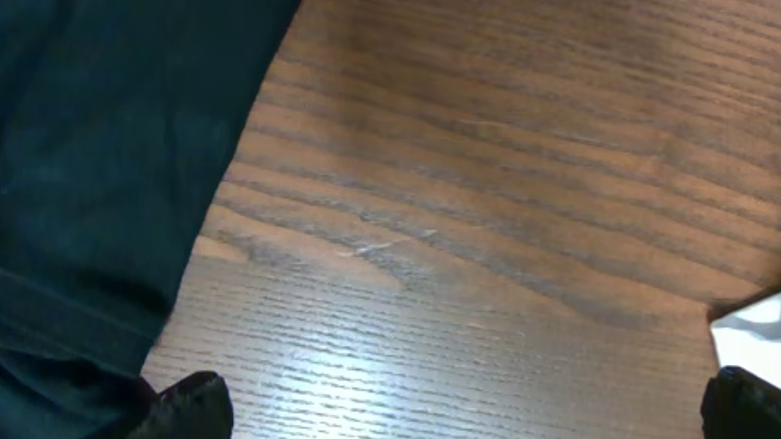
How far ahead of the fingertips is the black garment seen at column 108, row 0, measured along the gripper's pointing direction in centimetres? 13.8
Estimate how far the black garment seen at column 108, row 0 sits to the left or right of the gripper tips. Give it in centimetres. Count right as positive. -12.8
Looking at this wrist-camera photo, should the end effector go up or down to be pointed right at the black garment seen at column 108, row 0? up
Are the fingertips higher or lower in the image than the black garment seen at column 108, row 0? lower
